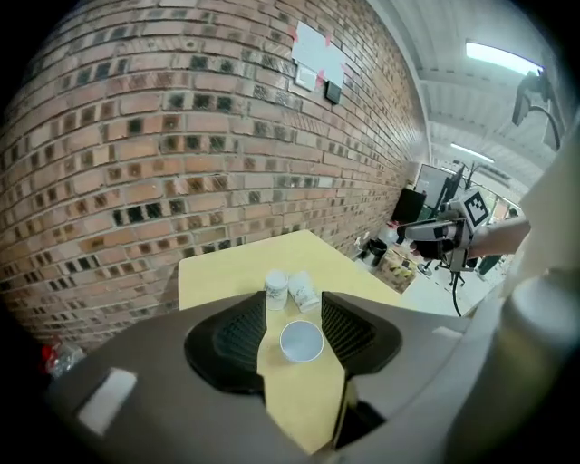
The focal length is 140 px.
Distance from camera: which is greater, the tilted cup seen at (301, 293) or pixel (298, 157)?
1: the tilted cup seen at (301, 293) 2: pixel (298, 157)
2
What distance is there between the upright cup seen at (277, 289) and pixel (298, 157)?
1: 31.2cm 2: 48.8cm 3: 76.1cm
2
Which one is more distant from the lens: the upright cup seen at (277, 289) or pixel (289, 196)?
1: the upright cup seen at (277, 289) 2: pixel (289, 196)
2
Find the depth of pixel (301, 237).
1: 66.0cm 2: 37.2cm 3: 20.9cm 4: 11.8cm
1
I need to know: is pixel (182, 288) over 78cm from the camera?
1: No 2: Yes
1
